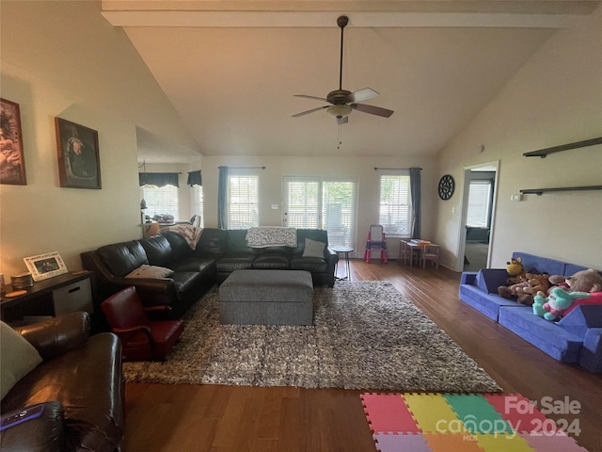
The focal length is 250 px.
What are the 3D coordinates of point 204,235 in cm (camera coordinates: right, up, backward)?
(-184, -19, -473)

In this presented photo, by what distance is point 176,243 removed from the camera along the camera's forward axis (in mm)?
4121

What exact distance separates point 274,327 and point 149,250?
6.84ft

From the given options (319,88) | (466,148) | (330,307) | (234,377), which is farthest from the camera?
(466,148)

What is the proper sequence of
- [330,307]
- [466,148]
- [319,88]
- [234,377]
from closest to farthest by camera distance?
[234,377]
[330,307]
[319,88]
[466,148]

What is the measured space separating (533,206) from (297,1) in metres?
4.05

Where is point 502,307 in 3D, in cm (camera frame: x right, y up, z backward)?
(241, -97, -296)

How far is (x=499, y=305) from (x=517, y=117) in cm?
284

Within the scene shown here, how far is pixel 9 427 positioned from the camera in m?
0.88

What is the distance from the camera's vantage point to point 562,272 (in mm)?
2967

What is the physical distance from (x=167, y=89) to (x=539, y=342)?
5.95 meters

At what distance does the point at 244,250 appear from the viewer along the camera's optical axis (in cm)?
469

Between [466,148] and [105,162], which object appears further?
[466,148]

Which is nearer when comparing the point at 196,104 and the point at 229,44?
the point at 229,44

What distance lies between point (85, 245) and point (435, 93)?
17.9 ft

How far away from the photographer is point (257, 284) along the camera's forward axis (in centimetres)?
279

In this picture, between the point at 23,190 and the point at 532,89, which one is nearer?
the point at 23,190

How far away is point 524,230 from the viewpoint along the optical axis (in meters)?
3.62

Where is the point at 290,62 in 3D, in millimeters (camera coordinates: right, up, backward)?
(-159, 2396, -3633)

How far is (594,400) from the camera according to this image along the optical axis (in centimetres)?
184

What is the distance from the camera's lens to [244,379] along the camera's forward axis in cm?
200

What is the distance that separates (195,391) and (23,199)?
2.23 m

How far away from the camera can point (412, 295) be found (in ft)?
12.6
